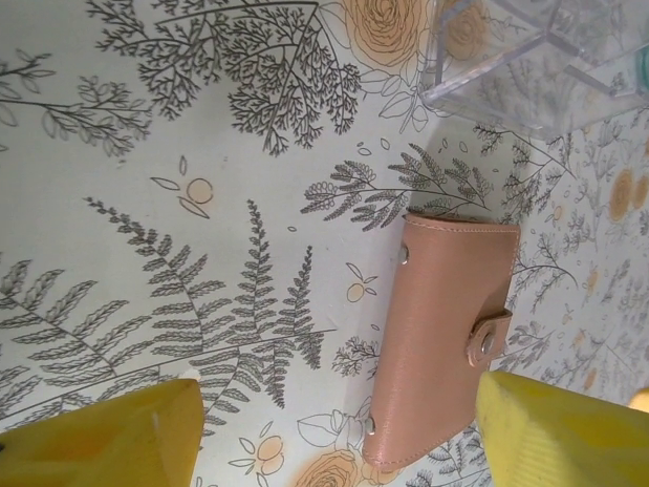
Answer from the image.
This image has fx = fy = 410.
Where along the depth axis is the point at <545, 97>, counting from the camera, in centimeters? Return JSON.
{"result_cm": 19.7}

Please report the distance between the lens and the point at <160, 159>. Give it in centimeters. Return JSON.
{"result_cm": 10.9}

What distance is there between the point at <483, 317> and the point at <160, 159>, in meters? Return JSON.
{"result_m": 0.146}

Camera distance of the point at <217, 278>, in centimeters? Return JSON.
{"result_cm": 12.6}

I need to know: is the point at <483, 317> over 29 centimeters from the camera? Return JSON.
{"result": false}

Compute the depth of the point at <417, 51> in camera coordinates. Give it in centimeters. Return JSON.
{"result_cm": 15.3}

